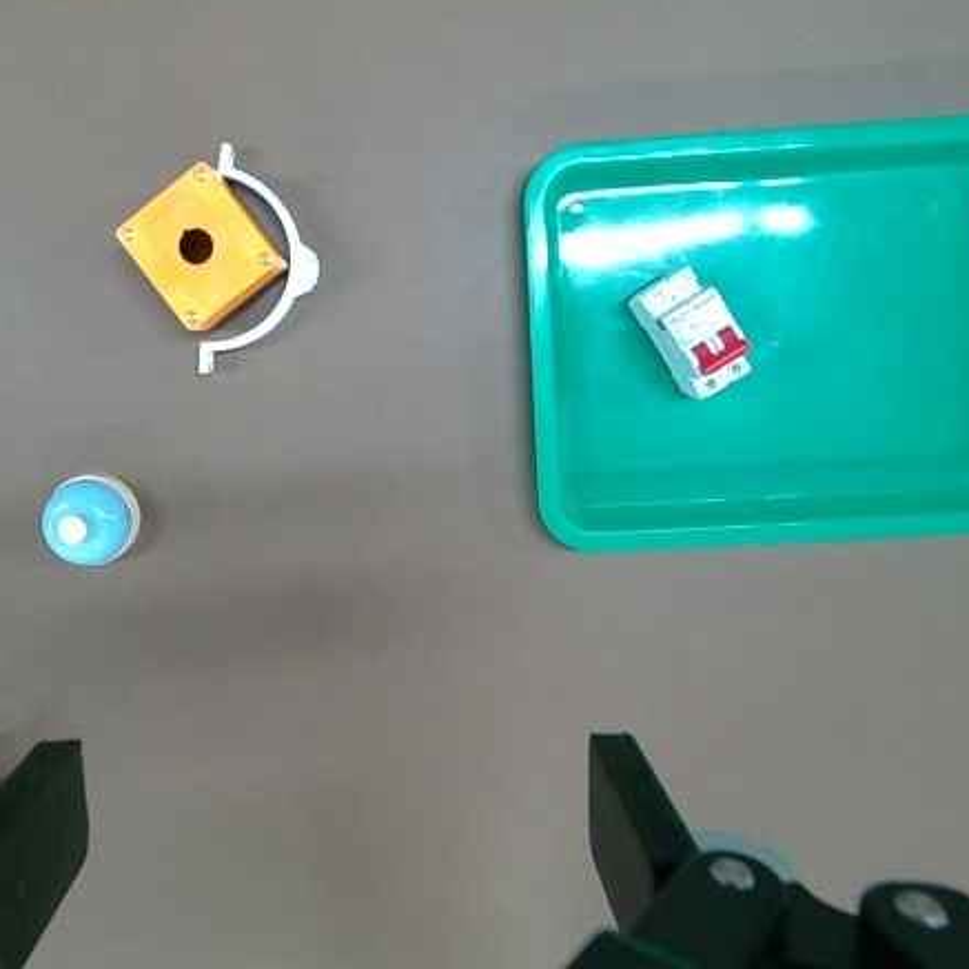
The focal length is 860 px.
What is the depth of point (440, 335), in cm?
58.3
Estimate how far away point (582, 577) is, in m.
0.60
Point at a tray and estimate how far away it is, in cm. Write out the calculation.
Position in the image: (883, 258)
Edge pixels: (790, 129), (811, 538)
Span in pixels = sqrt((811 - 790)^2 + (538 - 129)^2) = 410 px
True span ≈ 26.2 cm
Depth = focal length * true span / span in pixels = 860 * 26.2 / 410 = 55.0 cm
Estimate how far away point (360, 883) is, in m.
0.63
